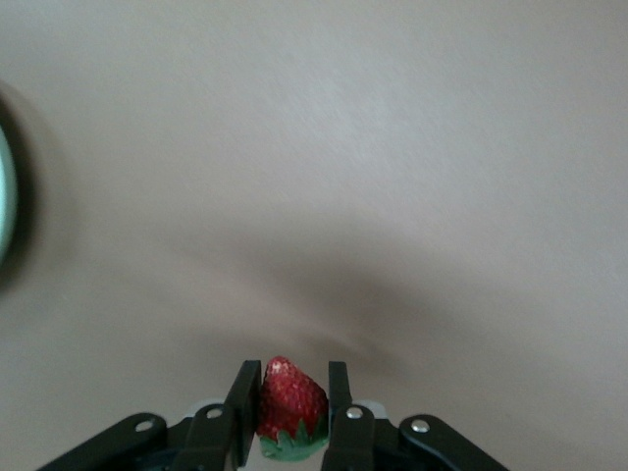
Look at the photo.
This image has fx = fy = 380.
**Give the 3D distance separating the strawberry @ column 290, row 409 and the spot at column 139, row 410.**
around 18.6cm

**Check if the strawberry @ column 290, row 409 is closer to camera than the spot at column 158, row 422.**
no

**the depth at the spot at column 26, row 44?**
around 24.8cm

